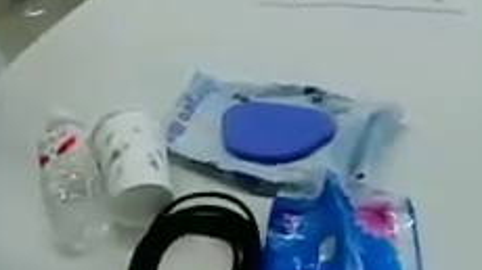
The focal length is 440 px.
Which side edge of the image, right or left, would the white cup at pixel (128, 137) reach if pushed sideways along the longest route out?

Right

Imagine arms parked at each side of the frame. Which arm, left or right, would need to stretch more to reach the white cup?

Right

